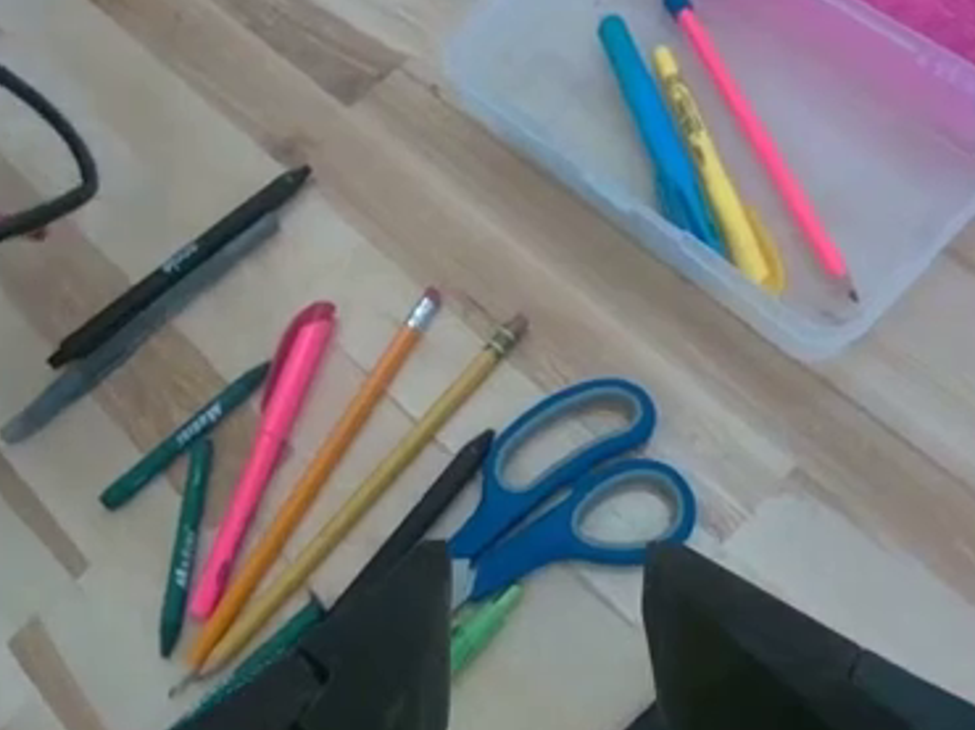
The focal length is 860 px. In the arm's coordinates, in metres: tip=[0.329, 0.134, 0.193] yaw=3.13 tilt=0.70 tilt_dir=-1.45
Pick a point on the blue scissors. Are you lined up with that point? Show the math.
Blue scissors: at (562, 496)
Spot straight below the gripper: (562, 669)
Error right in the image ≈ 0.002 m
Error up in the image ≈ 0.063 m
Image right, in the arm's axes = (cos(yaw), sin(yaw)) = (cos(3.13), sin(3.13)) = (-1.000, 0.012)
Image up, in the arm's axes = (-sin(yaw), cos(yaw)) = (-0.012, -1.000)
Move = error right × image right + error up × image up = 0.002 × (-1.000, 0.012) + 0.063 × (-0.012, -1.000) = (-0.003, -0.063) m
New position = tip + move = (0.329, 0.134) + (-0.003, -0.063) = (0.326, 0.071) m
Length of the move = √((-0.003)² + (-0.063)²) = 0.063 m
Lined up (within 0.02 m)? 0.063 ≥ 0.02, so no
